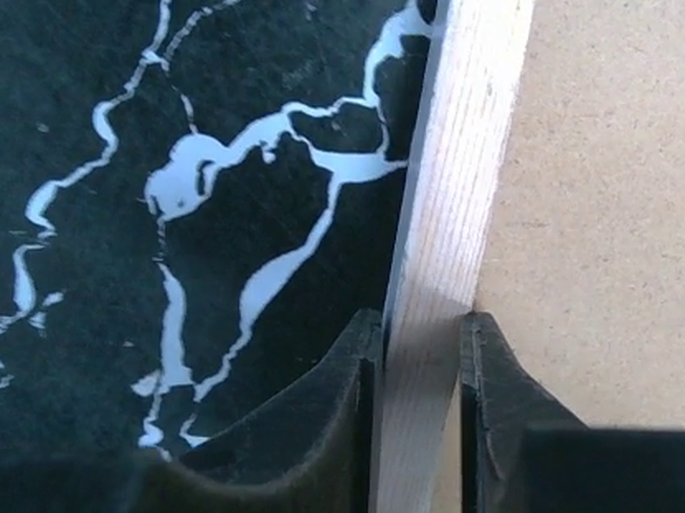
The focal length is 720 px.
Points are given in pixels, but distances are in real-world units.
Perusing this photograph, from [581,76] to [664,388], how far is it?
7.7 centimetres

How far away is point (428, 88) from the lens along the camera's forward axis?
0.144m

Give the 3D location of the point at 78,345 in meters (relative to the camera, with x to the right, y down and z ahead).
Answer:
(-0.057, 0.019, 0.168)

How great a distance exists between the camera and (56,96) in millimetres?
150

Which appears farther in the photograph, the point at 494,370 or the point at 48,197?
the point at 48,197

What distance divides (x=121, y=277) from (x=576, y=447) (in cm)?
14.1

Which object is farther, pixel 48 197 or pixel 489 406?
pixel 48 197

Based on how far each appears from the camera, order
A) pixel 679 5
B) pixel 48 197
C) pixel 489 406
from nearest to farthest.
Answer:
1. pixel 489 406
2. pixel 679 5
3. pixel 48 197

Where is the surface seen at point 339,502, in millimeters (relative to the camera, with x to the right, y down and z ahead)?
(0, 27, 80)

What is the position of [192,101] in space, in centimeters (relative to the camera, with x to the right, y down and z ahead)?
(-2.9, -3.1, 14.9)

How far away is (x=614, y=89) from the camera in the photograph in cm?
14.1

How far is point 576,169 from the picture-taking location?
0.484 feet

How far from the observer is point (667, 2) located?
0.134 metres

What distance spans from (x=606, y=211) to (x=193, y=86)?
9.0 centimetres

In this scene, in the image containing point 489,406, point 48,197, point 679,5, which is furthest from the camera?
point 48,197

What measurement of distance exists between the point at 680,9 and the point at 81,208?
129mm

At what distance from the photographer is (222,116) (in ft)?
0.492

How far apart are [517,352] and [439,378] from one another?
1.9 centimetres

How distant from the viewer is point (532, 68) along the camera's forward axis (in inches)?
5.58

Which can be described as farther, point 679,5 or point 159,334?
point 159,334

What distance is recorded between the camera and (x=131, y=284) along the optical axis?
16.3 centimetres

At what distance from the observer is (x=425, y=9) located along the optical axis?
141 millimetres
